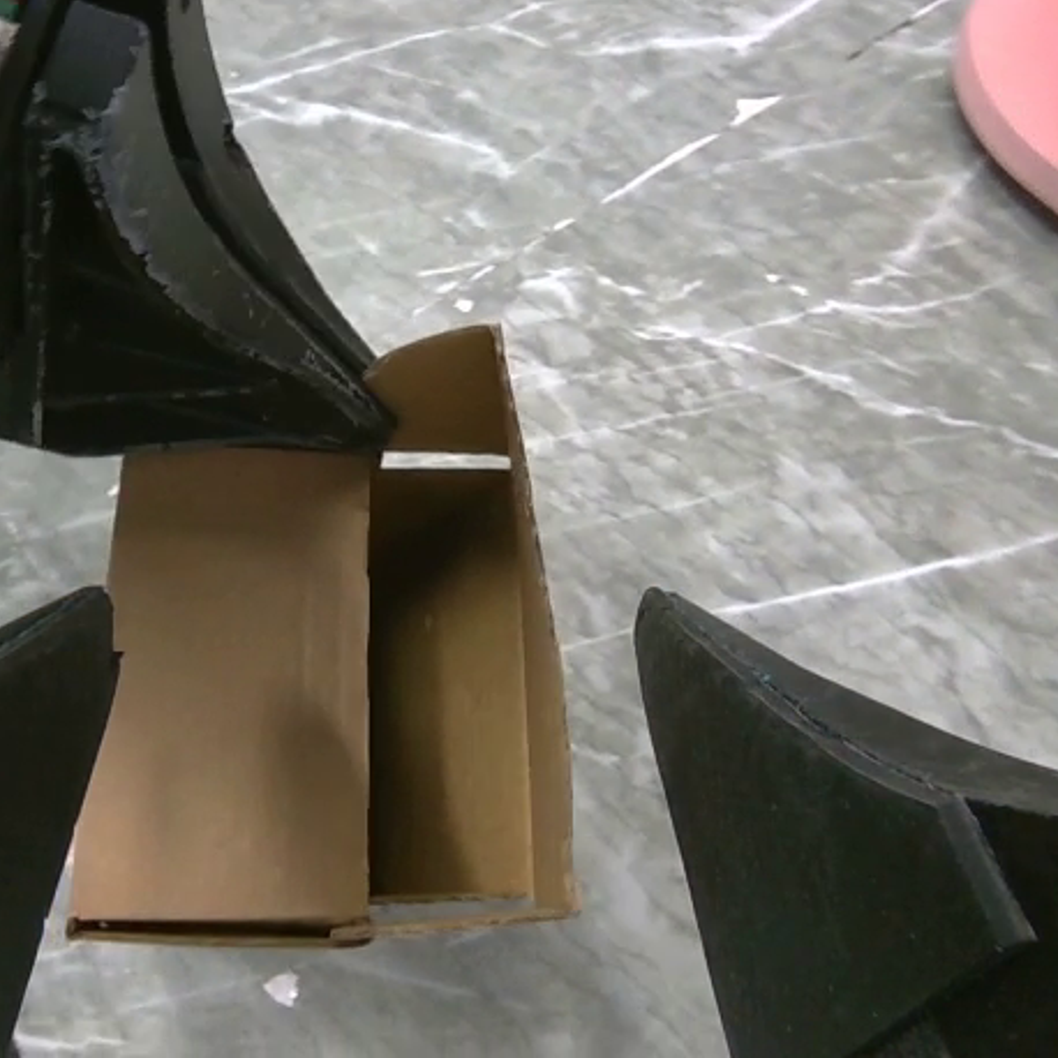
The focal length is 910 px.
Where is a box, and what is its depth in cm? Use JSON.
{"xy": [333, 758], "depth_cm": 19.1}
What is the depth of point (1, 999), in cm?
10.8
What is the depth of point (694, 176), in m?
0.376
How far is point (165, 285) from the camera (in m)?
0.139
